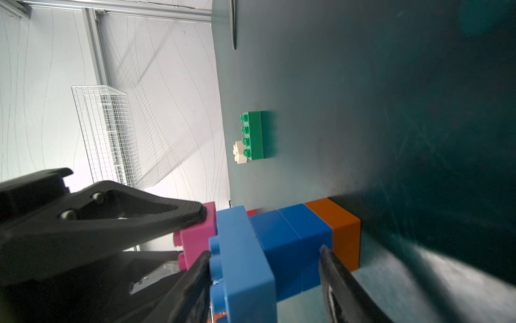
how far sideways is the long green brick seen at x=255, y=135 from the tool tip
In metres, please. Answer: 0.010 m left.
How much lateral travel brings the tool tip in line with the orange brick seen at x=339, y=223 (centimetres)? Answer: 4.2 cm right.
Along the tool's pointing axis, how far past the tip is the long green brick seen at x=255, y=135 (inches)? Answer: 7.0 in.
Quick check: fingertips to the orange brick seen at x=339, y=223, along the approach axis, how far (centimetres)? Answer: 1.2 cm.
